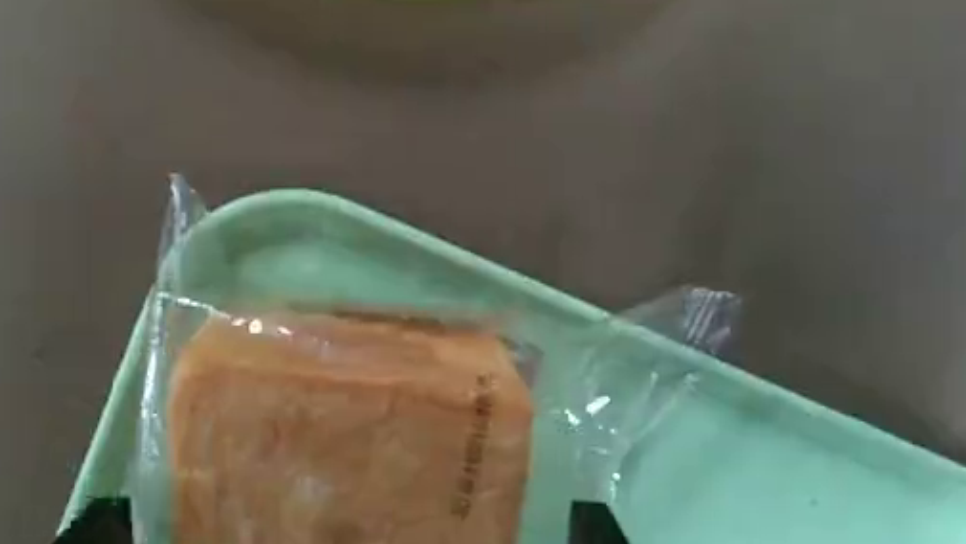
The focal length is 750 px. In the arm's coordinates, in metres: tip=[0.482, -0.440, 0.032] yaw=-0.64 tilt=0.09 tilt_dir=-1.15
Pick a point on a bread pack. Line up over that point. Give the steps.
Bread pack: at (335, 500)
Going straight down, the gripper lands at: (356, 511)
Gap right in the picture ≈ -0.005 m
Gap up in the picture ≈ 0.008 m
Picture right, in the arm's axes = (cos(yaw), sin(yaw)) = (cos(-0.64), sin(-0.64)) = (0.802, -0.597)
Picture up, in the arm's axes = (-sin(yaw), cos(yaw)) = (0.597, 0.802)
Move = gap right · picture right + gap up · picture up = -0.005 · (0.802, -0.597) + 0.008 · (0.597, 0.802) = (0.001, 0.009) m
New position = tip + move = (0.482, -0.440) + (0.001, 0.009) = (0.483, -0.431) m
Distance to move = √(0.001² + 0.009²) = 0.009 m
Lined up before moving (within 0.02 m)? 0.009 < 0.02, so yes
